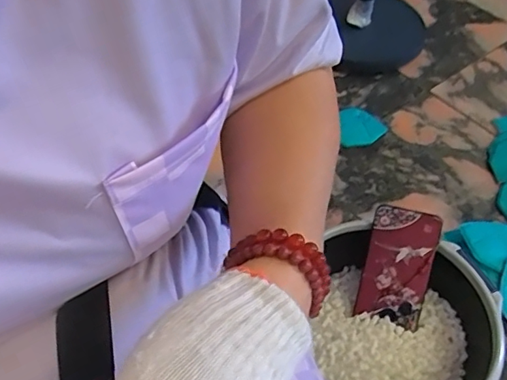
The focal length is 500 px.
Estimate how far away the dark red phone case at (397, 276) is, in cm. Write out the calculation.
Edge pixels: (417, 211), (392, 322)
Physical size ≈ 13.7 cm
Apparent size = √((417 - 392)² + (322 - 211)²) = 114 px
Depth = focal length · physical size / apparent size = 500 · 13.7 / 114 = 60.1 cm
